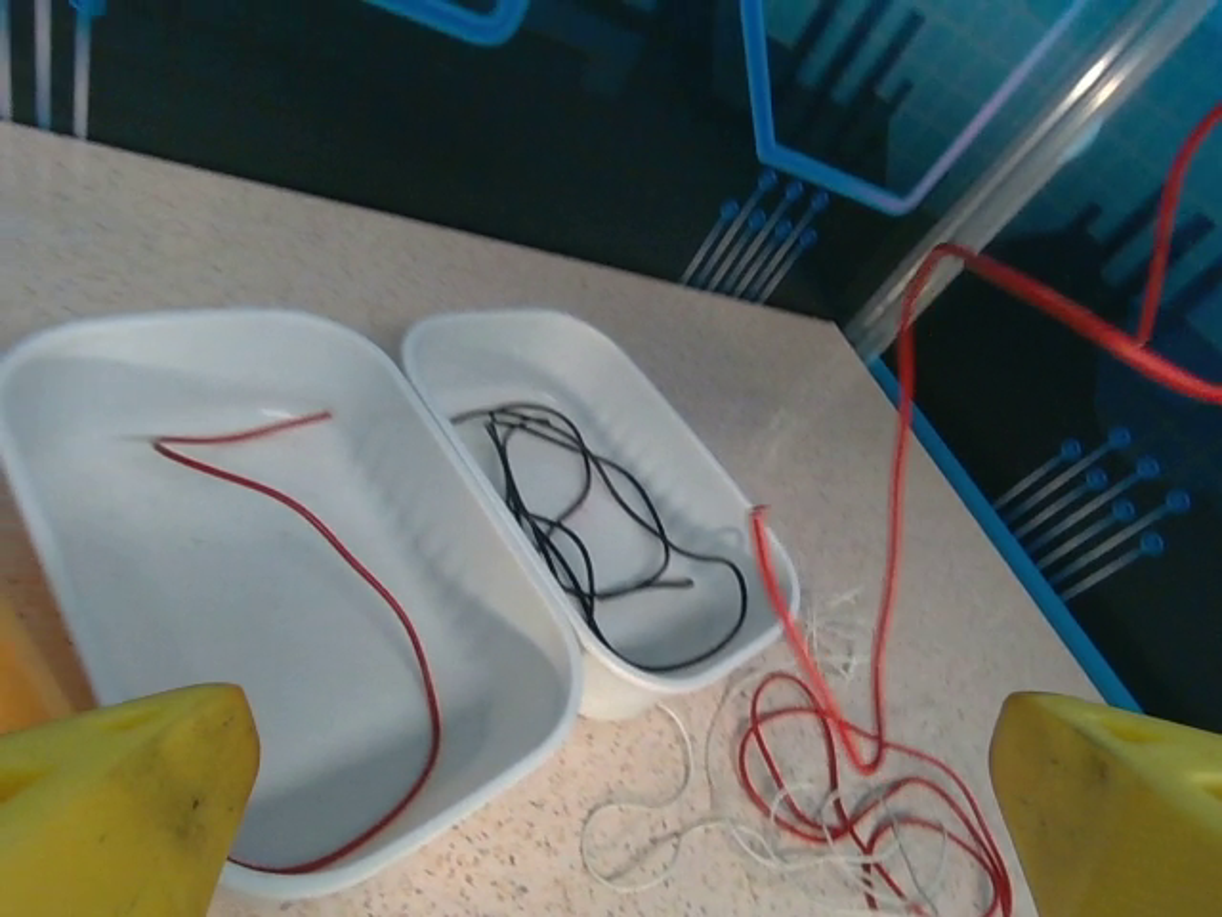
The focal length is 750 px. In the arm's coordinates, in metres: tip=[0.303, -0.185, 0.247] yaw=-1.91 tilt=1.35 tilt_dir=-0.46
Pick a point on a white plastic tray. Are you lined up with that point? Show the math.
White plastic tray: pixel (188, 581)
Spot straight below the gripper: below the picture
Gap right in the picture: about -0.085 m
Gap up in the picture: about 0.149 m
Picture right, in the arm's axes = (cos(yaw), sin(yaw)) = (cos(-1.91), sin(-1.91)) = (-0.333, -0.943)
Picture up, in the arm's axes = (-sin(yaw), cos(yaw)) = (0.943, -0.333)
Move = gap right * picture right + gap up * picture up = -0.085 * (-0.333, -0.943) + 0.149 * (0.943, -0.333) = (0.169, 0.031) m
Target = tip + move = (0.303, -0.185) + (0.169, 0.031) = (0.472, -0.154) m
Distance to move = sqrt(0.169^2 + 0.031^2) = 0.172 m
Lined up (within 0.02 m)? 0.172 >= 0.02, so no
